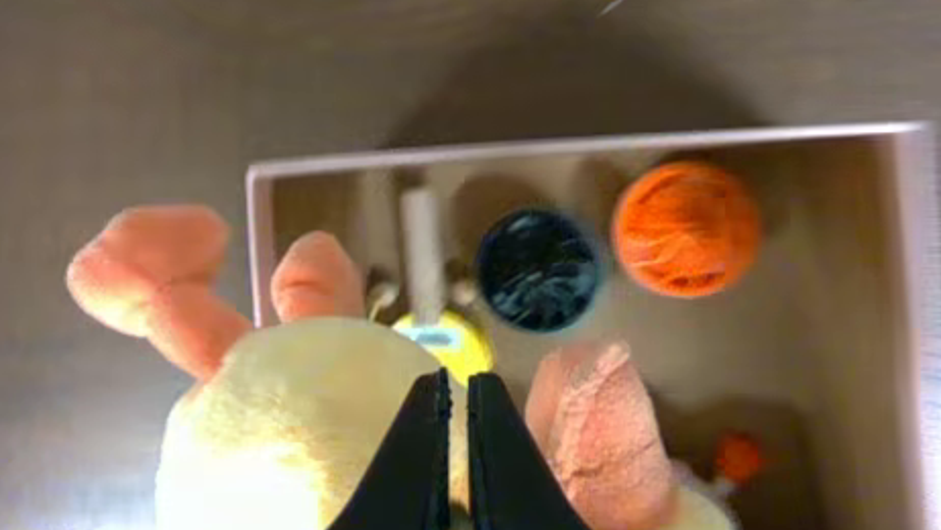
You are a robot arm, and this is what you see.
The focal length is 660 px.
Is the width of the orange toy at [689, 227] above 0.1 m? Write 1 for yes and 0 for no. 0
how far away is the orange toy at [689, 227] from the camera in this shot
In metres, please. Number only. 0.244
